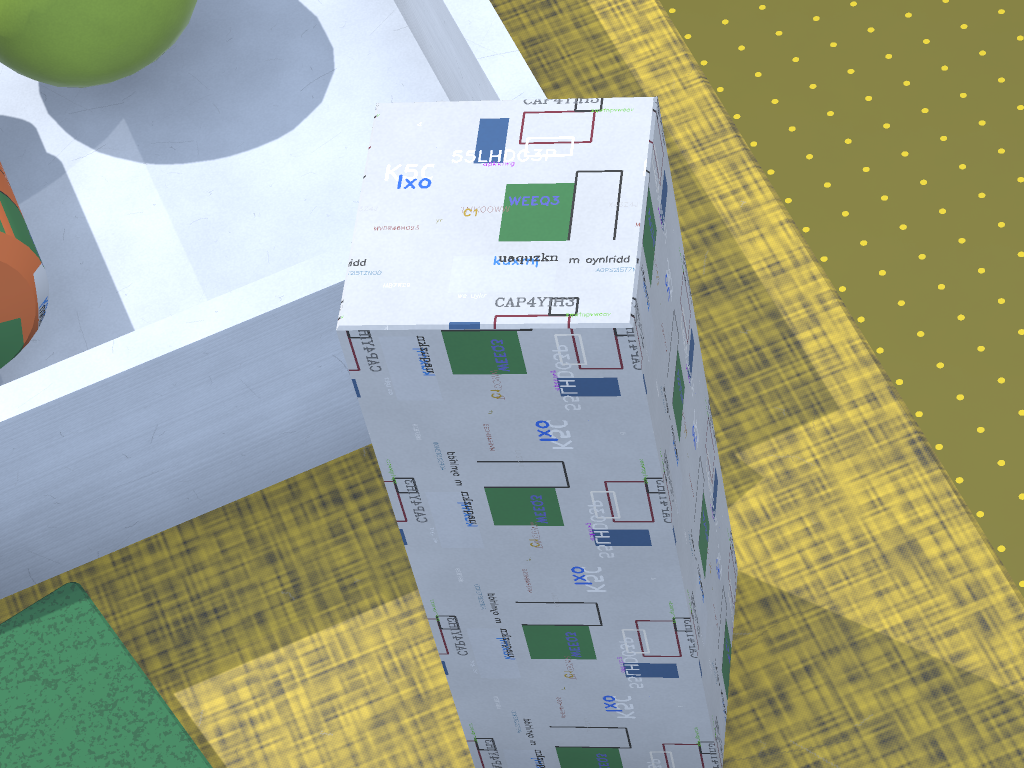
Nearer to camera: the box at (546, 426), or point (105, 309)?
The box at (546, 426)
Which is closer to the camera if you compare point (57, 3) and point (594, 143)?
Point (594, 143)
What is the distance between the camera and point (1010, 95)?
1809 millimetres
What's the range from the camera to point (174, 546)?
932 millimetres
